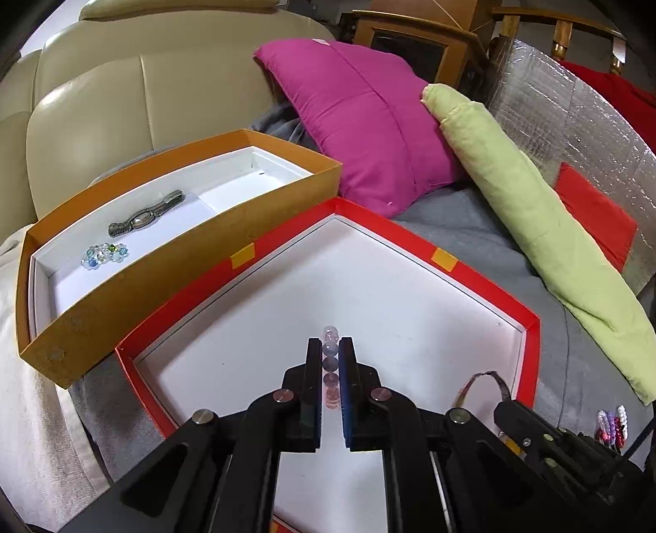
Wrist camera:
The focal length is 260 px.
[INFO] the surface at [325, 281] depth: 227 mm
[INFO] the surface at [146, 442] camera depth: 115 mm
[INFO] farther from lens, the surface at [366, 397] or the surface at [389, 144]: the surface at [389, 144]
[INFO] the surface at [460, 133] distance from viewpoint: 320 mm
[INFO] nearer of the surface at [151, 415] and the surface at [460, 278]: the surface at [151, 415]
